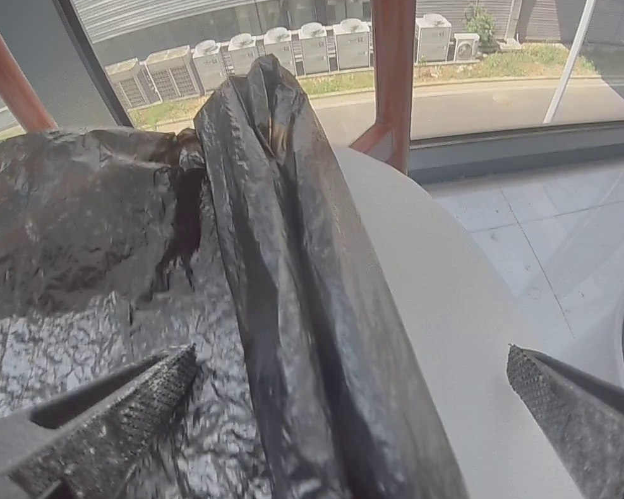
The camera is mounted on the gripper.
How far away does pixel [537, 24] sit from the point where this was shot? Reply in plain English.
0.452 meters from the camera.

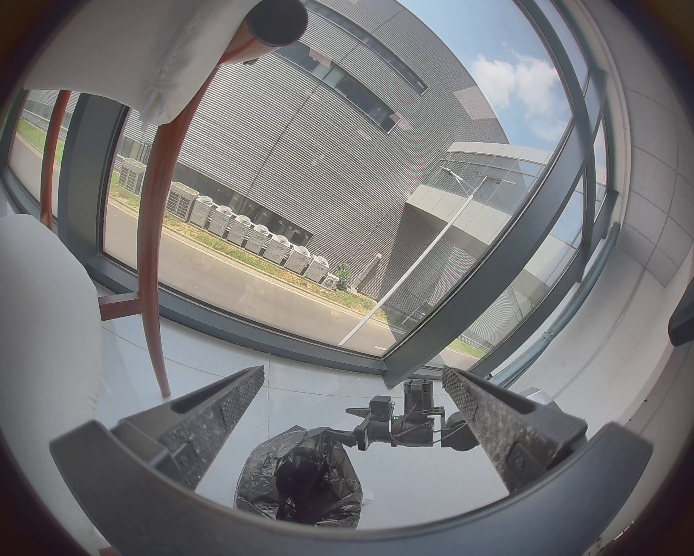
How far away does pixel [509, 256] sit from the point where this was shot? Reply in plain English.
0.690 meters from the camera.

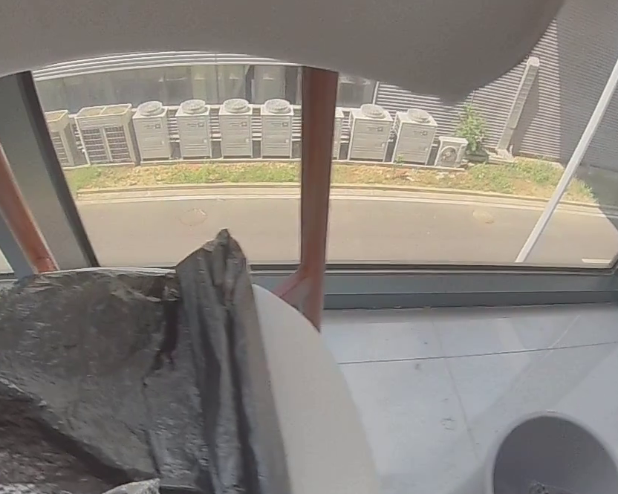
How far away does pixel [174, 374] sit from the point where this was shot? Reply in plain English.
0.246 meters from the camera.

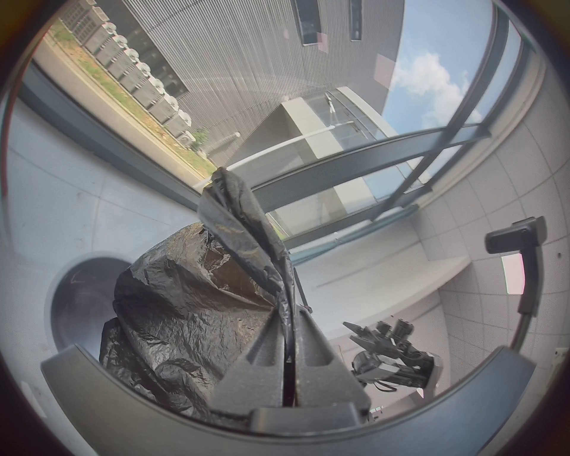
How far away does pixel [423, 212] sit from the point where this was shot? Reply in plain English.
2.486 meters from the camera.

